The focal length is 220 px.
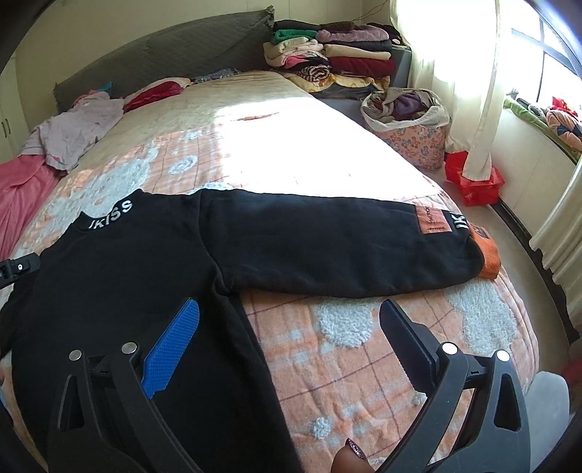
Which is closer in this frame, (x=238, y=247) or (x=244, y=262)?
(x=244, y=262)

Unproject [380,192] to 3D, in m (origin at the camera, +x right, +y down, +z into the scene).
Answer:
(0.127, -0.064, 0.289)

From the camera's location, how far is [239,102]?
67.5cm

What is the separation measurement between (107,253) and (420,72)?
1858 mm

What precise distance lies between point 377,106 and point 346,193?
1188 millimetres

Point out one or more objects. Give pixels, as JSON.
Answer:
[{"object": "orange cuff", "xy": [486, 251]}, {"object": "headboard", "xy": [164, 55]}, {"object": "glittered nail", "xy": [356, 451]}]

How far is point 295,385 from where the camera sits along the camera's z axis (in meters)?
0.141

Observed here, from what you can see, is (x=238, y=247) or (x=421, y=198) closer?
(x=238, y=247)

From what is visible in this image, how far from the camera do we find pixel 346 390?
0.447ft

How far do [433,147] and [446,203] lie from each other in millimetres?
1086

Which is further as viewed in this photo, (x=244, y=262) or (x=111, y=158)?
(x=111, y=158)

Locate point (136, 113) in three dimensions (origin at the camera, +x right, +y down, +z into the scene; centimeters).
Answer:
(-85.5, -70.1, 88.6)

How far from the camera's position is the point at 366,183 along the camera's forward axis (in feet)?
0.997

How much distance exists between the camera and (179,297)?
0.184 metres

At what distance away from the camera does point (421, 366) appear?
0.203 feet

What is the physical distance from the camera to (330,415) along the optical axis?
12.4 cm

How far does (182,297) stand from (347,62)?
161.7 cm

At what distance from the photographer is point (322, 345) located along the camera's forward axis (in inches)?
6.36
